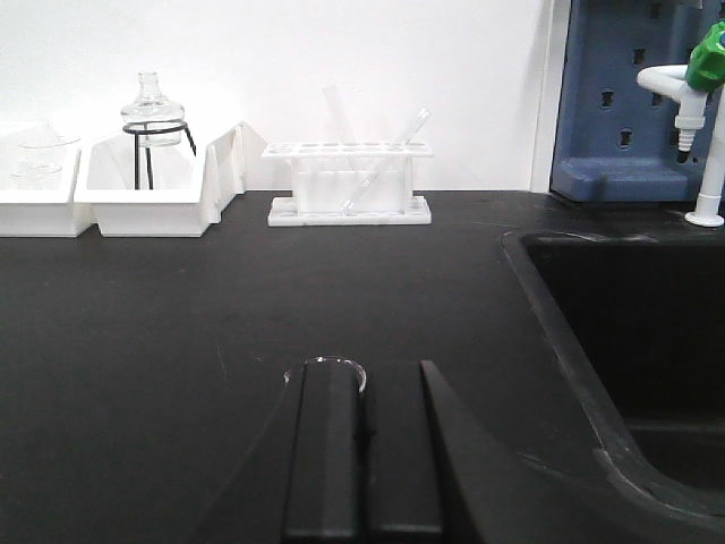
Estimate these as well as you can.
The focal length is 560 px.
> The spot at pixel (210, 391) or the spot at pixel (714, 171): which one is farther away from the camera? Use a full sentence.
As for the spot at pixel (210, 391) and the spot at pixel (714, 171), the farther away is the spot at pixel (714, 171).
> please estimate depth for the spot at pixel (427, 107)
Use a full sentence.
In this image, the depth of the spot at pixel (427, 107) is roughly 84.3 cm.
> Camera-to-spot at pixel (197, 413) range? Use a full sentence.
From the viewpoint of this photo, the spot at pixel (197, 413) is 39.9 cm away.
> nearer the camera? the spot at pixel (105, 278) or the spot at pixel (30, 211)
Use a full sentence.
The spot at pixel (105, 278) and the spot at pixel (30, 211) differ in depth, and the closer of them is the spot at pixel (105, 278).
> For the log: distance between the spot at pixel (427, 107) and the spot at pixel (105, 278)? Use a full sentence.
As the crow flies, the spot at pixel (427, 107) to the spot at pixel (105, 278) is 50.7 cm.
